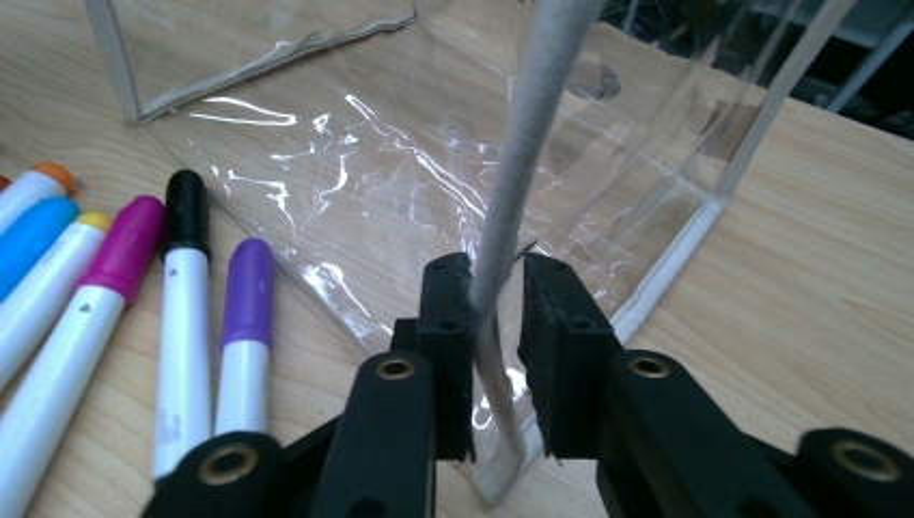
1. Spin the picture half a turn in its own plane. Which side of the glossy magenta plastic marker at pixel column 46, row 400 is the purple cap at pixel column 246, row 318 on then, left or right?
left
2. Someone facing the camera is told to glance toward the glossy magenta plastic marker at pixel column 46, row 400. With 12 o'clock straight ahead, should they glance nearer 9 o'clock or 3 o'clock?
3 o'clock
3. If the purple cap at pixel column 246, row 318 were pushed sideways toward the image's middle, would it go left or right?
right
